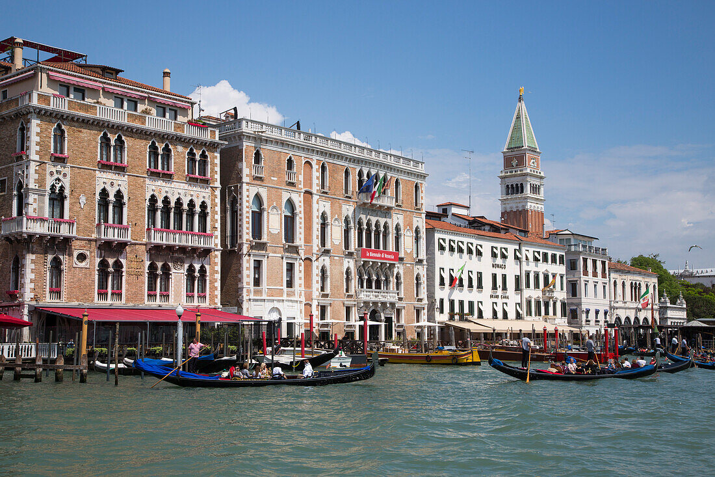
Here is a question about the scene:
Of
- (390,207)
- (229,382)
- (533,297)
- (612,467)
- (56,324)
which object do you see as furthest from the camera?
(533,297)

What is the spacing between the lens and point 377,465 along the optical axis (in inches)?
605

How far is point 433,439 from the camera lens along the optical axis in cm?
1812

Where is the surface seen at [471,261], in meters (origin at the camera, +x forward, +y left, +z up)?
(54.81, -7.51, -1.54)

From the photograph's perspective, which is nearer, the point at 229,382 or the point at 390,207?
the point at 229,382

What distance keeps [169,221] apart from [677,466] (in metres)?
25.3

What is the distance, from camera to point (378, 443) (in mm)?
17453

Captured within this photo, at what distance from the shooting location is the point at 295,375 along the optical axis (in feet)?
102

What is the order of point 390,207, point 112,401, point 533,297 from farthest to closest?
point 533,297, point 390,207, point 112,401

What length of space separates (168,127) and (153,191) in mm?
2967

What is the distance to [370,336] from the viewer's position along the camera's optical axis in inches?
1820

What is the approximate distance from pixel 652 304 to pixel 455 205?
71.6 feet

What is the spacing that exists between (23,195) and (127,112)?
554 centimetres

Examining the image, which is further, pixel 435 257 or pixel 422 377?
pixel 435 257

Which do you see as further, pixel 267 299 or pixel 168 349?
pixel 267 299

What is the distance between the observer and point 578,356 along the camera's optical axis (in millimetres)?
42906

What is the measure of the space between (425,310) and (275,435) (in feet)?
107

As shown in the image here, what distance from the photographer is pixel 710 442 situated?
18.5 m

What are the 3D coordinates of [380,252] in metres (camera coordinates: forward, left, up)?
(46.34, -1.28, -0.80)

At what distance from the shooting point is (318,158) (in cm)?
4384

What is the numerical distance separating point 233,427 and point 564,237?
5270 cm

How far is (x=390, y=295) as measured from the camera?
47188 millimetres

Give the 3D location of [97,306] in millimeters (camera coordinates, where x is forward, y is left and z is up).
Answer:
(32812, 10231, -2689)
